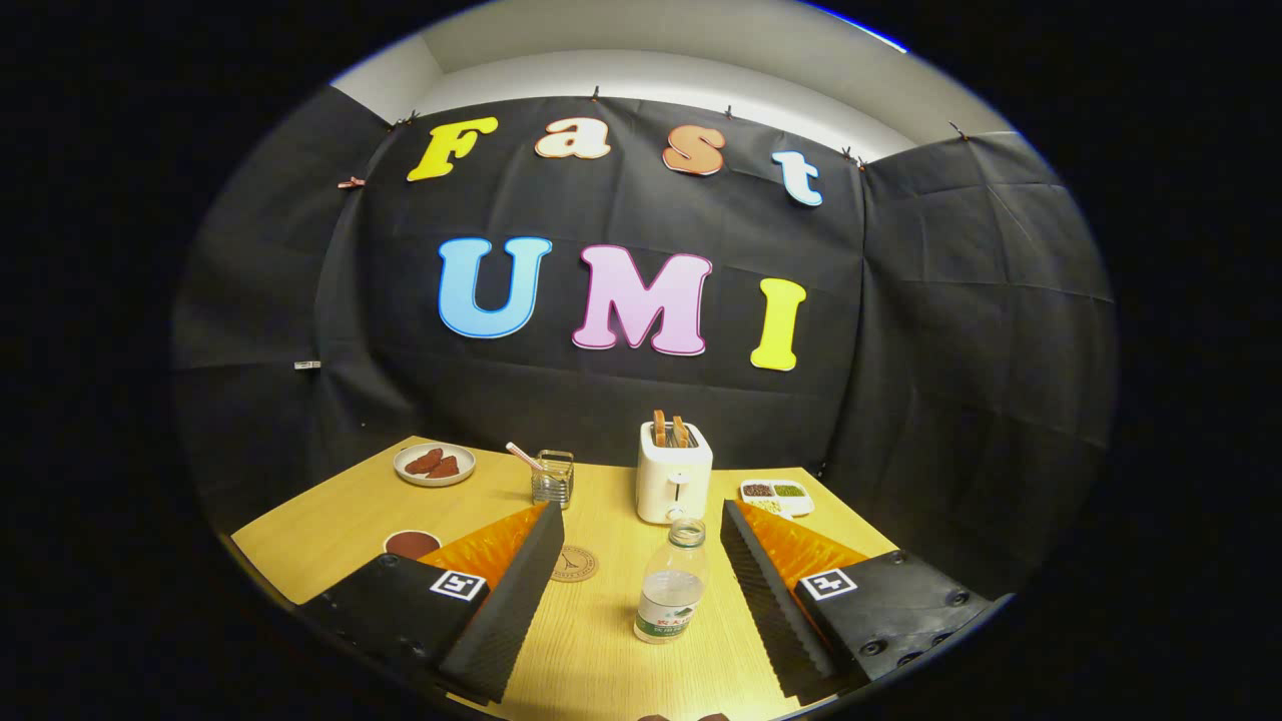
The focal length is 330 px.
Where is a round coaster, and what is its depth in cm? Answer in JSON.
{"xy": [576, 562], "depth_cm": 38.9}
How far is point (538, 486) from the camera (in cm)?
53.1
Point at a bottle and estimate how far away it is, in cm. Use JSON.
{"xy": [674, 584], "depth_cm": 21.5}
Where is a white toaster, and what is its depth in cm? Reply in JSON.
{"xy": [674, 469], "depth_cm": 49.7}
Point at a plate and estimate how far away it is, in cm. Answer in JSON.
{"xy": [407, 457], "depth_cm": 57.4}
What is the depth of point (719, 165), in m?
0.774
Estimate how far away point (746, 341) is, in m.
0.835
